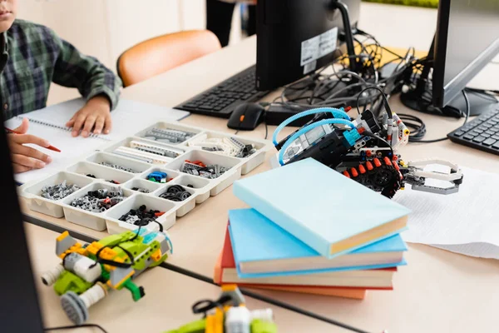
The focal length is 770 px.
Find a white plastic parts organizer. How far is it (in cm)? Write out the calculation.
Location: (141, 179)
Endpoints: (29, 204), (271, 144)
Size in the image = √((271 - 29)² + (204 - 144)²) = 249 px
Actual size ≈ 36.8 cm
Depth = focal length · actual size / size in the image = 770 · 36.8 / 249 = 113.8 cm
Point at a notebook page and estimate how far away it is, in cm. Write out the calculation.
Location: (80, 145)
Endpoints: (7, 126), (188, 113)
Size in the image = √((188 - 7)² + (126 - 113)²) = 181 px
Actual size ≈ 32.8 cm
Depth = focal length · actual size / size in the image = 770 · 32.8 / 181 = 139.5 cm
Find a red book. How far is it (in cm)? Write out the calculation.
Location: (308, 280)
Endpoints: (215, 270), (392, 286)
Size in the image = √((392 - 215)² + (286 - 270)²) = 178 px
Actual size ≈ 21.5 cm
Depth = focal length · actual size / size in the image = 770 · 21.5 / 178 = 93.0 cm
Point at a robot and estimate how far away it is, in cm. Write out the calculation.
Location: (363, 151)
Endpoints: (279, 126), (461, 181)
Size in the image = √((461 - 279)² + (181 - 126)²) = 190 px
Actual size ≈ 26.6 cm
Depth = focal length · actual size / size in the image = 770 · 26.6 / 190 = 107.8 cm
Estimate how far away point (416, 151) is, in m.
1.286
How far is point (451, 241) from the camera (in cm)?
103.2
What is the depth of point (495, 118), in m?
1.381
